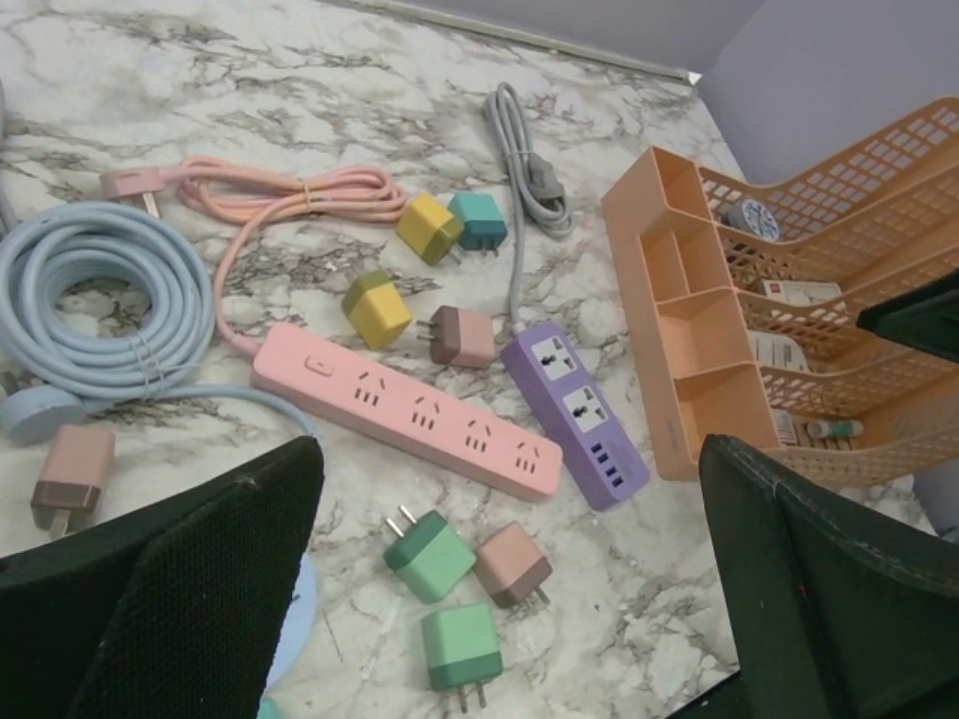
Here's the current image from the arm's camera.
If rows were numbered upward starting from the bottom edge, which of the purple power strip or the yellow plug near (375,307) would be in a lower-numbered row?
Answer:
The purple power strip
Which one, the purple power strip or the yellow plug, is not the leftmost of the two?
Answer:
The purple power strip
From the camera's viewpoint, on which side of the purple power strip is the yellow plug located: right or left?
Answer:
Left
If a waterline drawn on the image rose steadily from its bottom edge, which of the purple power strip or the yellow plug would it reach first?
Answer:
The purple power strip
